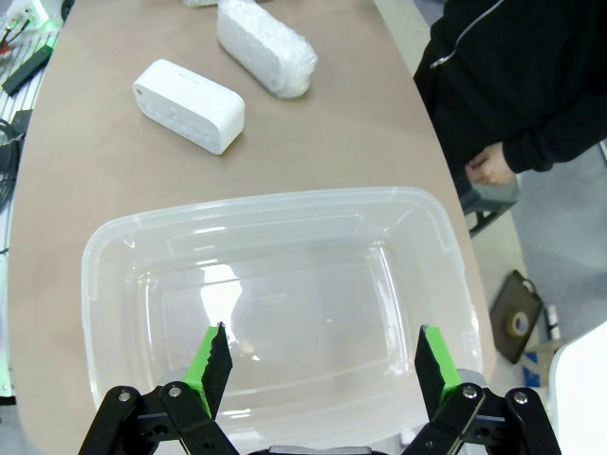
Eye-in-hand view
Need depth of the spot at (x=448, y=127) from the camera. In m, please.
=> 0.658 metres
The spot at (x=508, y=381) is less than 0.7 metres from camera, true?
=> No
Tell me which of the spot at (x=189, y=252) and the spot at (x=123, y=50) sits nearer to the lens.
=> The spot at (x=189, y=252)
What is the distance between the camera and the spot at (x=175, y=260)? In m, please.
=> 0.342 metres
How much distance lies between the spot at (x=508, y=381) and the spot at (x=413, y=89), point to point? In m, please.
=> 1.420 metres
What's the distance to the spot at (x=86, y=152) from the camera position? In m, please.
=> 0.373 metres
